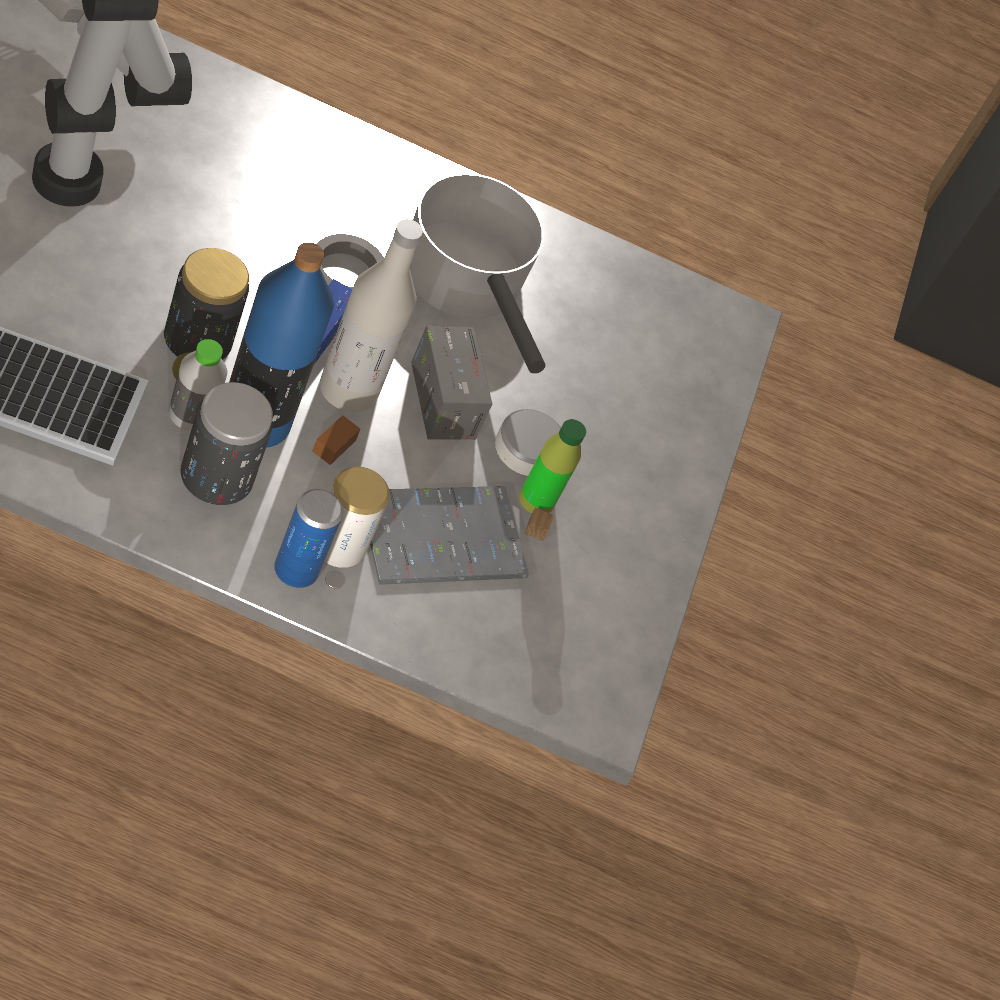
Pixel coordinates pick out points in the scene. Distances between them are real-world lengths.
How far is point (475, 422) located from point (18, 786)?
2.792ft

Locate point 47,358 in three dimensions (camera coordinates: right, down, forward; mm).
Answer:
(-538, -168, 2505)

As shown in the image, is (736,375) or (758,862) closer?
(736,375)

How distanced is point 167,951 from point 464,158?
163.9 centimetres

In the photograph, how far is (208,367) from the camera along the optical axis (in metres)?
2.449

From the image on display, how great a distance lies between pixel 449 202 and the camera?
2805mm

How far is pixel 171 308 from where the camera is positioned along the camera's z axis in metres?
2.544

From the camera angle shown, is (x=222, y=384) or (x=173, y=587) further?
(x=173, y=587)

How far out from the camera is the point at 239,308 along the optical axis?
2.519 m

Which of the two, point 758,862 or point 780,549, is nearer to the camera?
point 758,862

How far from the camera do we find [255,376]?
8.002 feet

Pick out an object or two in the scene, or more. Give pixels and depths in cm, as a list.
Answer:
- bottle (372, 326): 248.1 cm

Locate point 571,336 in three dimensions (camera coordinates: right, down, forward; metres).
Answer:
(0.095, -0.216, 2.791)

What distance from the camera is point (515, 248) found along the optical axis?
2.826 meters

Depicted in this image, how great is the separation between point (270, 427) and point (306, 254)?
0.709 feet

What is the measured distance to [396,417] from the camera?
8.624ft

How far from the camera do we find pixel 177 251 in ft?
8.788

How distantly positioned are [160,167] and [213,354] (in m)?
0.422
